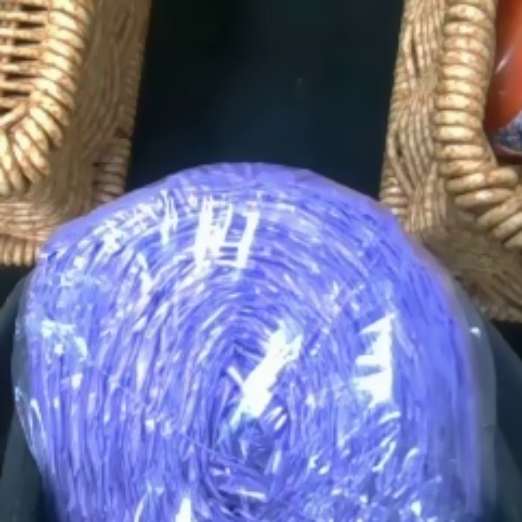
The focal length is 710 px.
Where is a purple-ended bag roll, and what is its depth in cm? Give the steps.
Location: (256, 390)
Edge pixels: (24, 427), (490, 427)
Apparent size = 490 - 24 = 466 px
Actual size ≈ 6.1 cm
Distance = focal length * actual size / apparent size = 710 * 6.1 / 466 = 9.3 cm
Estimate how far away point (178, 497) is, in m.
0.085
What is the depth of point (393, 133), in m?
0.179
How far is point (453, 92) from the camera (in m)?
0.127
